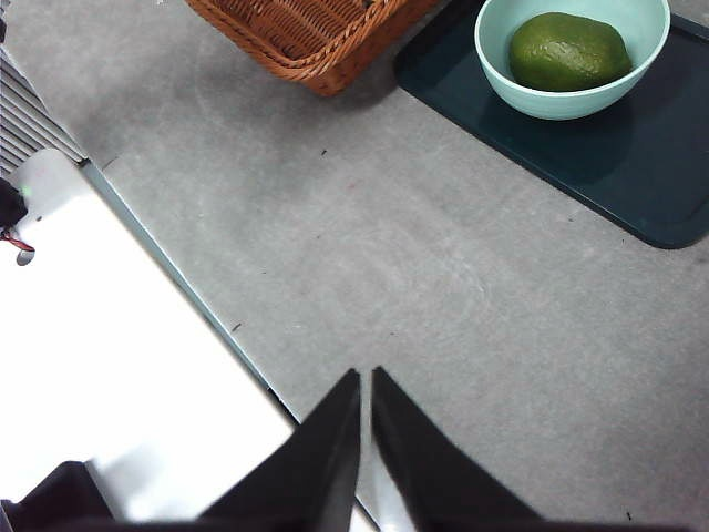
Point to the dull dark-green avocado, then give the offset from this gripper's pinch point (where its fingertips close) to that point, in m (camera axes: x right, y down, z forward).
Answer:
(568, 50), offset (0.132, -0.168, 0.201)

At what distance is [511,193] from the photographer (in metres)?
0.356

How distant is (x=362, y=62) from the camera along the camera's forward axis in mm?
418

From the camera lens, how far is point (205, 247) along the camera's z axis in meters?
0.403

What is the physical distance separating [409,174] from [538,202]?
97 millimetres

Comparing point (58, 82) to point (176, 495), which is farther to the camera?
point (58, 82)

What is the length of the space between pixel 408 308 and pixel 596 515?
0.159m

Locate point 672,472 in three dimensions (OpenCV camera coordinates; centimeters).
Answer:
(16.7, 11.3, 27.0)

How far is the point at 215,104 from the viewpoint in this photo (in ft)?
1.511

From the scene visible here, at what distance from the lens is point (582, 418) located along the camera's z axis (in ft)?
0.955

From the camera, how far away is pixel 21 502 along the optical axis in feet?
1.095

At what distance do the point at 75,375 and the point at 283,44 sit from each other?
0.330 m

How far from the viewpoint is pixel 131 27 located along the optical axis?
53.4cm

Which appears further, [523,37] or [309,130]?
[309,130]

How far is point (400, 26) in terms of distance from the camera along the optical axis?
16.51 inches

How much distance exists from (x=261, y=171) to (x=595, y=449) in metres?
0.313

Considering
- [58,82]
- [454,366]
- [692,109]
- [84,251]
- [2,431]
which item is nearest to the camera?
[454,366]

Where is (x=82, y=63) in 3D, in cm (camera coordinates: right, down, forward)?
(-29.7, -21.3, 53.0)
